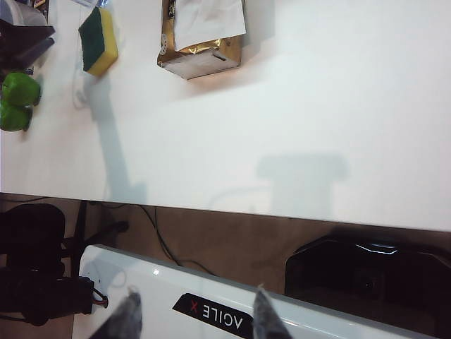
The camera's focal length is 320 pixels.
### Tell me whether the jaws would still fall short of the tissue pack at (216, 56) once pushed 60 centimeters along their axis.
No

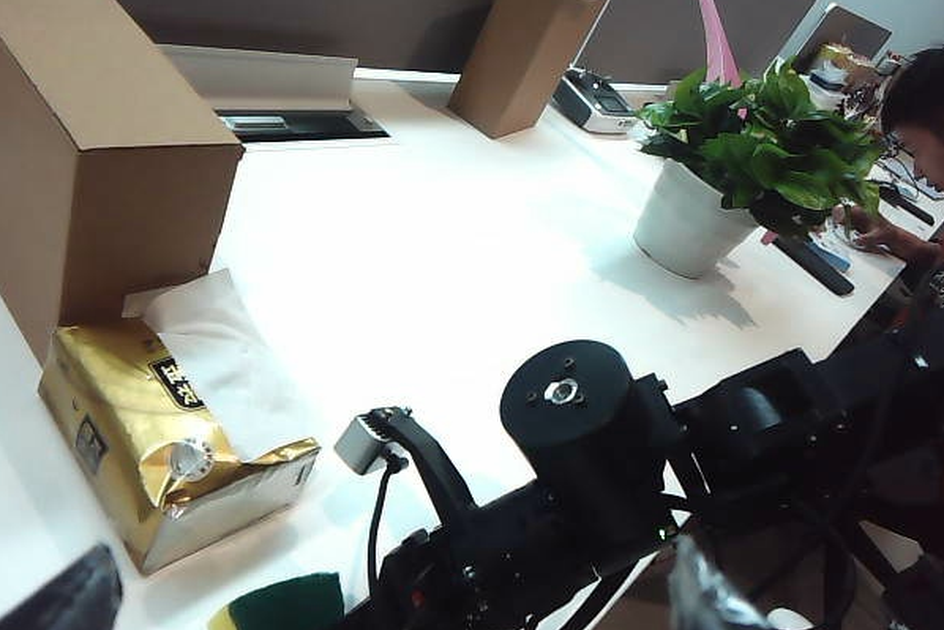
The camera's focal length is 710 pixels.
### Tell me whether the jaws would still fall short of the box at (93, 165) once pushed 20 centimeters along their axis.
Yes

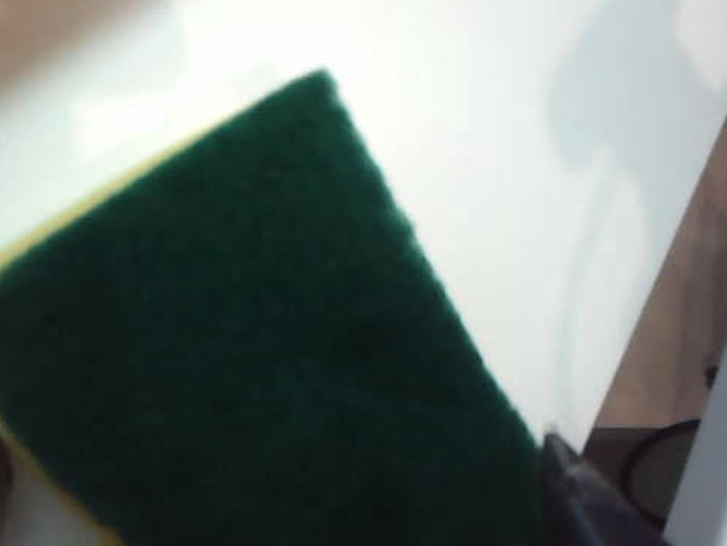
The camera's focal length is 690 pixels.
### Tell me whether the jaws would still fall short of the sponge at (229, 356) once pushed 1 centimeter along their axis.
Yes

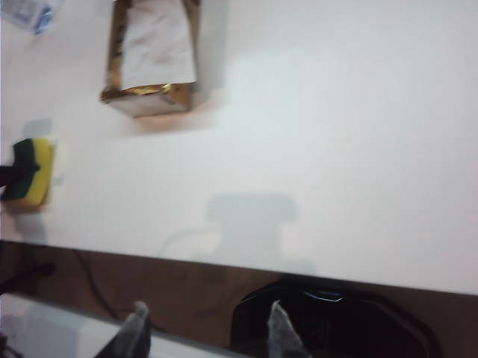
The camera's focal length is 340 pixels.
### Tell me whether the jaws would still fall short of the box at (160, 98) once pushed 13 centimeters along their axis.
Yes

